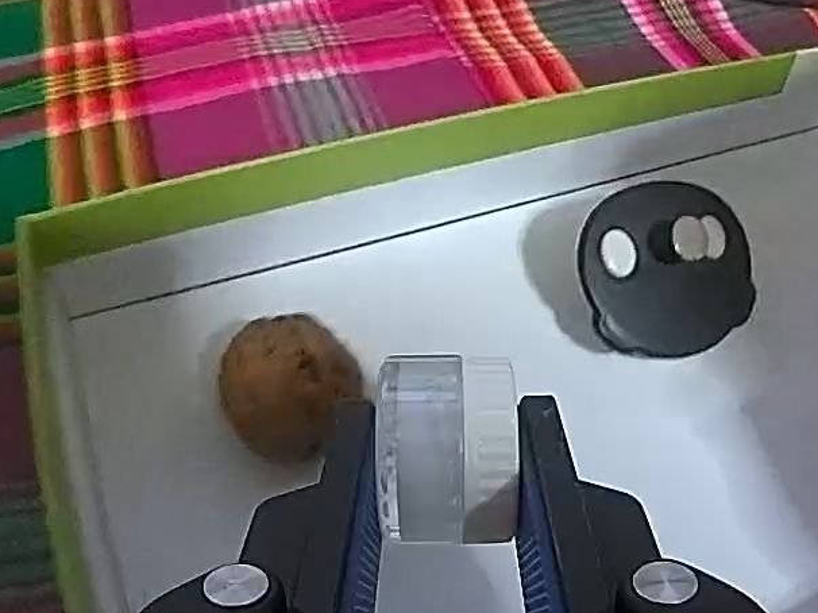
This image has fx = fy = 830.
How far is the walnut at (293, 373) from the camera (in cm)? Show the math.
Actual size ≈ 2.7 cm
Edges: (234, 434), (334, 333)
Apparent size = √((334 − 234)² + (434 − 333)²) = 142 px
Distance from the camera = focal length × actual size ÷ apparent size = 830 × 2.7 ÷ 142 = 15.8 cm
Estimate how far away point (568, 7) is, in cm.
28.0
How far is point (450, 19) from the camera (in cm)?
27.0
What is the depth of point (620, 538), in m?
0.086
